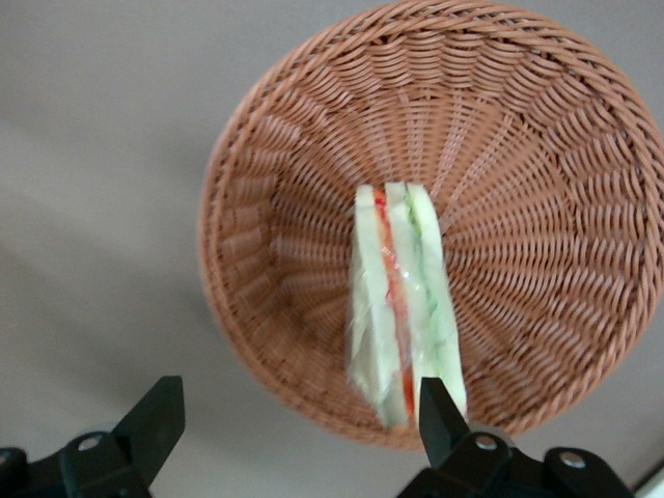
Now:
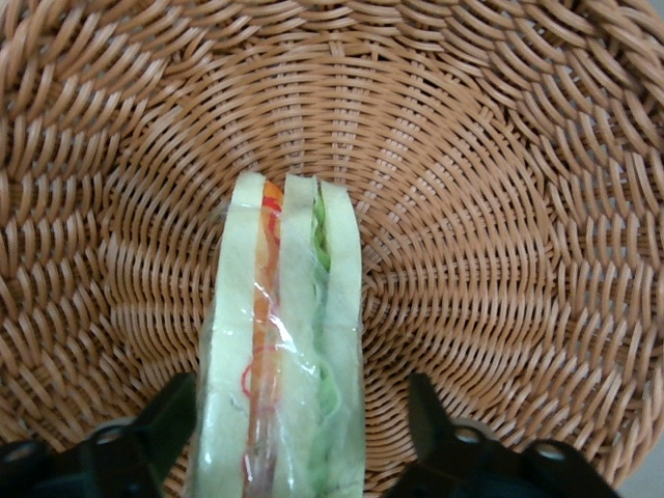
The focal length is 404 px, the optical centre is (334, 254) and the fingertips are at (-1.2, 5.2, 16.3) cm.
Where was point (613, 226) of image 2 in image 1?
[604, 180]
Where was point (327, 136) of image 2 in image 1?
[404, 153]
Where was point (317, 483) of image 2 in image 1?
[433, 341]
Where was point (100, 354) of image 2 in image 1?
[280, 310]
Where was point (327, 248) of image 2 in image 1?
[417, 223]
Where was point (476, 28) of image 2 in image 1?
[491, 73]
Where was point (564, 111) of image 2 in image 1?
[559, 113]
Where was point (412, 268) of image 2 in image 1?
[471, 227]
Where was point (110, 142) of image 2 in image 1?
[273, 180]
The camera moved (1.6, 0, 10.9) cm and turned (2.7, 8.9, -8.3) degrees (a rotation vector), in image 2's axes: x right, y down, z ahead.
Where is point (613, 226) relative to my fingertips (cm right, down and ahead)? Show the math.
In image 1: (604, 180)
Lens distortion: small
With the camera's turn undone = (604, 180) rotated by (-2.7, -8.9, 8.3) degrees = (526, 237)
Disparity in x = 526 − 613 = -87 px
Pixels from centre = 526 − 334 = 192 px
Depth = (focal length × move right − pixels from centre × move ahead) / disparity = (404 × 1.6 − 192 × 10.9) / (-87) = (646.4 − 2092.8) / (-87) = -1446.4 / (-87) = 16.6 cm
Right of the camera = (x − centre x) × depth / focal length = (613 − 334) × 16.6 / 404 = 11.5 cm
Down from the camera = (y − centre y) × depth / focal length = (226 − 254) × 16.6 / 404 = -1.2 cm
Offset = (right, down, depth) − fingertips = (11.5, -1.2, 16.6) − (-1.2, 5.2, 16.3) = (12.7, -6.4, 0.3) cm
If I closed now, would that point be between the fingertips? no
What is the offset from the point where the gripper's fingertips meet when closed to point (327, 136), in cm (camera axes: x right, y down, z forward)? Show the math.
In image 1: (404, 153)
Lens distortion: small
With the camera's turn undone = (404, 153) rotated by (-2.7, -8.9, 8.3) degrees = (352, 181)
Disparity in y = 181 − 136 = 45 px
Pixels from centre = 181 − 254 = -73 px
Depth = (focal length × move down − pixels from centre × move ahead) / disparity = (404 × 0 − (-73) × 10.9) / 45 = (0 − (-795.7)) / 45 = 795.7 / 45 = 17.7 cm
Right of the camera = (x − centre x) × depth / focal length = (327 − 334) × 17.7 / 404 = -0.3 cm
Down from the camera = (y − centre y) × depth / focal length = (136 − 254) × 17.7 / 404 = -5.2 cm
Offset = (right, down, depth) − fingertips = (-0.3, -5.2, 17.7) − (-1.2, 5.2, 16.3) = (0.9, -10.4, 1.4) cm
If I closed now, would that point be between the fingertips? no
